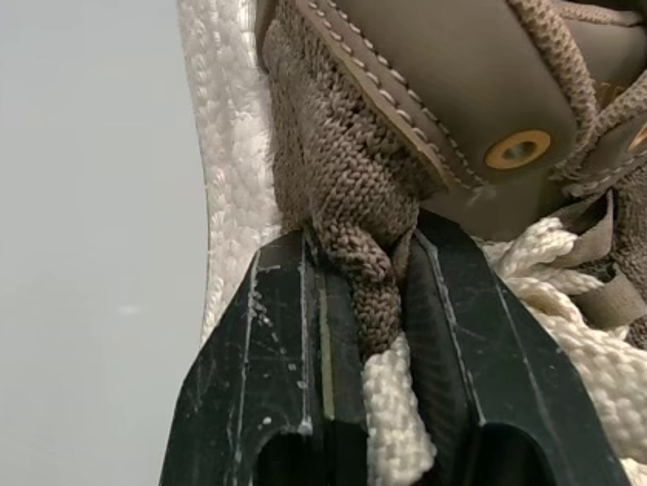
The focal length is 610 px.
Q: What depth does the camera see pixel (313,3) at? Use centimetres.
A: 7.3cm
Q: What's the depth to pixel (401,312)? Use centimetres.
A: 7.8cm
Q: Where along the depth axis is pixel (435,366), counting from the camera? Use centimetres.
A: 6.8cm
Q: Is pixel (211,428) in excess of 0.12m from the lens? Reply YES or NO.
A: NO
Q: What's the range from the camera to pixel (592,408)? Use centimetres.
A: 6.3cm
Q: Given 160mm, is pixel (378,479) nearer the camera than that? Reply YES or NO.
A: YES
